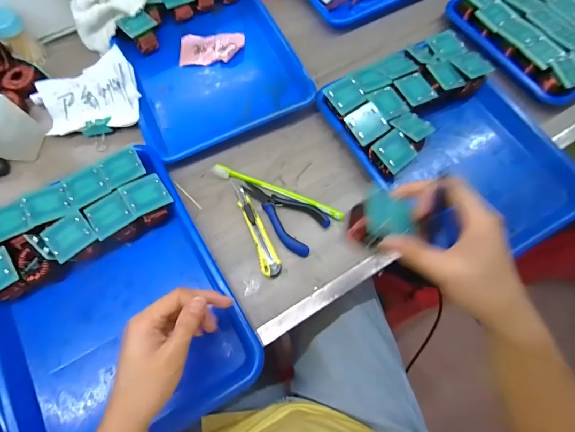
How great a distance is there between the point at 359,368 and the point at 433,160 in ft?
1.017

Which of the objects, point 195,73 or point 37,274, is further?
point 195,73

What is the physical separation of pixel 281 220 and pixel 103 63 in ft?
1.123

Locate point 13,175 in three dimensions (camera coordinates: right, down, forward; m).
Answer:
(-0.390, -0.058, 0.447)

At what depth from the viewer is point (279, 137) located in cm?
47.2

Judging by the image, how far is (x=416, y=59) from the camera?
45.8 centimetres

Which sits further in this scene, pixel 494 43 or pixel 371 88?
pixel 494 43

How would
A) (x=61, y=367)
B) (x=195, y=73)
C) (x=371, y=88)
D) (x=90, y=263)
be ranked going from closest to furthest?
(x=61, y=367), (x=90, y=263), (x=371, y=88), (x=195, y=73)

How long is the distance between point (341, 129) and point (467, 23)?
1.066 feet

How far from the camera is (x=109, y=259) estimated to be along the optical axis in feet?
1.308

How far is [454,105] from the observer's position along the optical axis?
1.574 ft

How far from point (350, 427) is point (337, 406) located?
0.035 meters

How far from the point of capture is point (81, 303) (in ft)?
1.250

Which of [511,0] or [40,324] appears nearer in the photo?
[40,324]

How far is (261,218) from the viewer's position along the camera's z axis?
41.1 centimetres

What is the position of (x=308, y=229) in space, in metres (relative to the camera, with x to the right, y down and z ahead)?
(0.027, 0.018, 0.409)

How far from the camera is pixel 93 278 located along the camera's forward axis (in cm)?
39.1

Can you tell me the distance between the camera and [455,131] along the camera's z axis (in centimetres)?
46.5

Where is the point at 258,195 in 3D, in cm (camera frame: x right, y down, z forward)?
(-3.9, -2.7, 42.3)

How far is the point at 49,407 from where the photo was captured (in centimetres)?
33.8

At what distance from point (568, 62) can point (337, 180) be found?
15.27 inches

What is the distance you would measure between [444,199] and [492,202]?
0.263 meters

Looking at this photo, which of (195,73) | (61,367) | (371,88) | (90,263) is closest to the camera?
(61,367)
